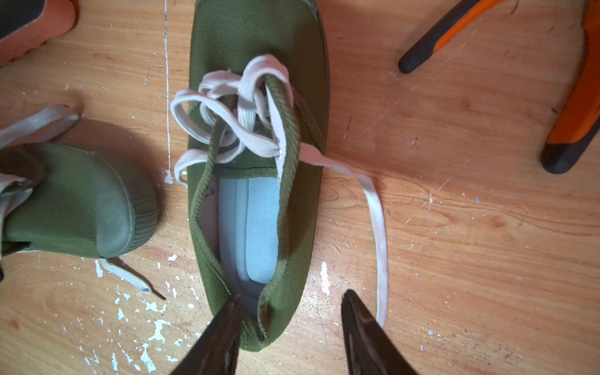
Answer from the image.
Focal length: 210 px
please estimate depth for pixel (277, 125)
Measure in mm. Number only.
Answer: 89
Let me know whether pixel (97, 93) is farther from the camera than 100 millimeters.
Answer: Yes
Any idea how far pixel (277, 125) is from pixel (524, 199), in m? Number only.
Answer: 0.185
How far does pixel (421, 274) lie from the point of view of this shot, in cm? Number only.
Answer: 16.8
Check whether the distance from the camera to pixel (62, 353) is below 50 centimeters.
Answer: Yes
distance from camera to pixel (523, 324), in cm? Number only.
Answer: 15.6
